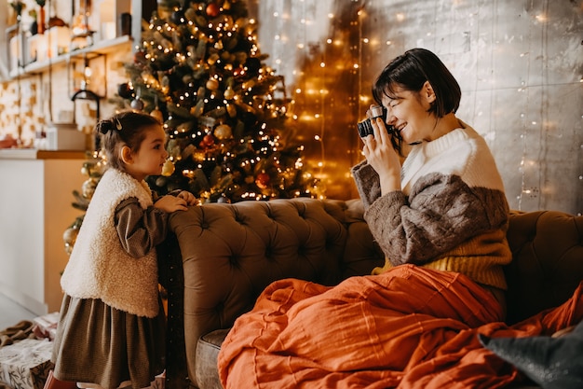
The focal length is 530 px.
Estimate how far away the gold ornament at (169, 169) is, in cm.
247.7
